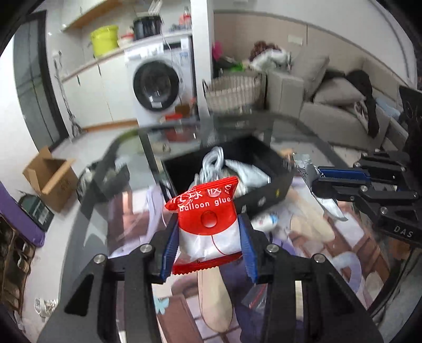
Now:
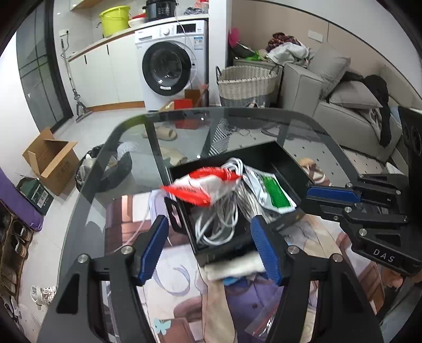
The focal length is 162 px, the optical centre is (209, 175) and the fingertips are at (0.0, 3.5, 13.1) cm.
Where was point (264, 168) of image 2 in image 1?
[247, 160]
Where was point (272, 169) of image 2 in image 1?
[254, 159]
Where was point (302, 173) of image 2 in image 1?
[279, 158]
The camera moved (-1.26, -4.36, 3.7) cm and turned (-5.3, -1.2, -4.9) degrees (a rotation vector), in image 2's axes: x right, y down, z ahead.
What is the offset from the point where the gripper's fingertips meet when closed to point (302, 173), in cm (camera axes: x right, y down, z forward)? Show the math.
Match in image 1: (279, 158)
Lens distortion: too large to triangulate
Depth: about 20.5 cm
Right of the camera: about 13.2 cm
Down from the camera: about -0.2 cm
From the fingertips = (right, down, depth) - fingertips = (13.2, -0.2, 20.5) - (0.0, 3.5, 13.1) = (13.2, -3.7, 7.4) cm
If I closed now, would that point be between the fingertips? no
